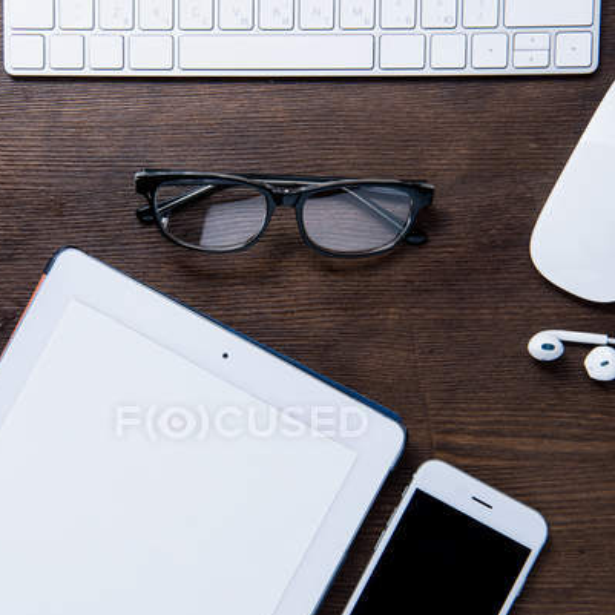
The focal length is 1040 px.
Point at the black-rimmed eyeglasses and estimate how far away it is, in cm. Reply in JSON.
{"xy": [258, 200], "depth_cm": 47.7}
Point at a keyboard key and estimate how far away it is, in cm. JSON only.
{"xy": [276, 52], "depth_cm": 47.1}
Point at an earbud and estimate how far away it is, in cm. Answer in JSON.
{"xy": [557, 342], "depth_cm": 46.7}
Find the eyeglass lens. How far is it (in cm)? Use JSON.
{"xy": [210, 213], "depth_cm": 48.2}
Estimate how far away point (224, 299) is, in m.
0.482
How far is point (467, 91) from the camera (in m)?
0.478
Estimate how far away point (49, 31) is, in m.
0.470
